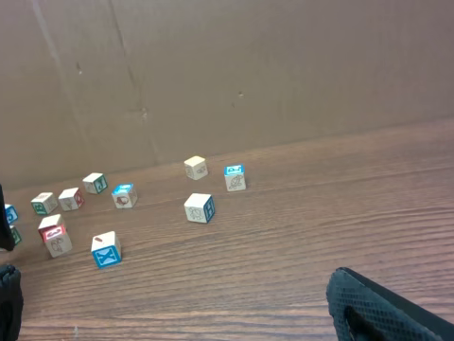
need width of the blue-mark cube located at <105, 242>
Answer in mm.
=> 37 mm.
